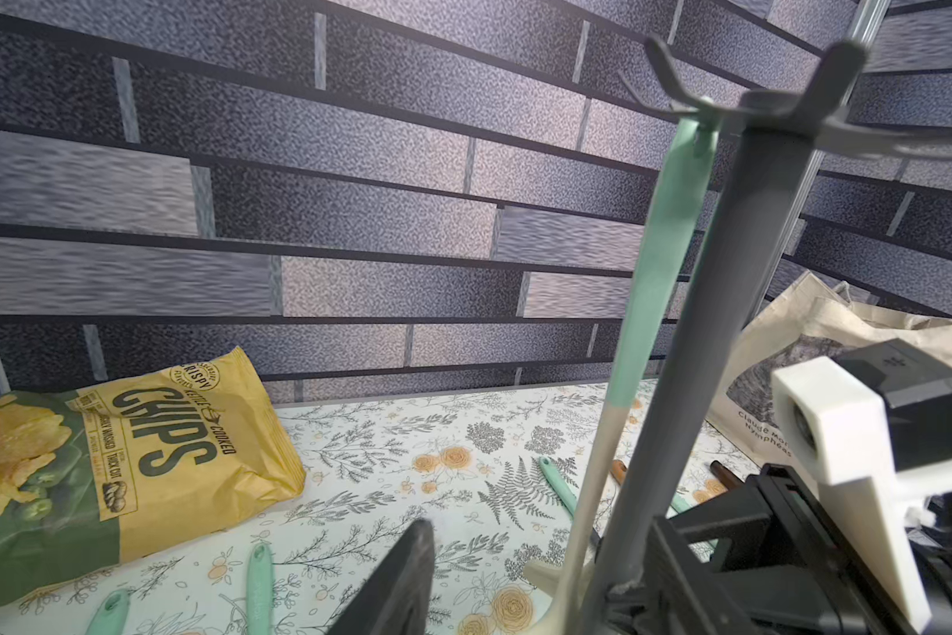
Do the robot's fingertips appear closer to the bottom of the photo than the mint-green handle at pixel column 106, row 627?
No.
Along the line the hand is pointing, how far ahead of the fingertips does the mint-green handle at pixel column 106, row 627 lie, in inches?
3.9 in.
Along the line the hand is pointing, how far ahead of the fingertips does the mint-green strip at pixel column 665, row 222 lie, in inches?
3.1 in.
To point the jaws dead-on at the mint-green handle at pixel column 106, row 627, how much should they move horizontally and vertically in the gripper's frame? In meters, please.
0.316 m left / 0.236 m down.
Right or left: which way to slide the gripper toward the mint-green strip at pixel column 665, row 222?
Right.
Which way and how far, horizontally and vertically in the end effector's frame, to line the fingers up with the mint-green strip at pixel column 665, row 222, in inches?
1.9 in right / 2.0 in up.
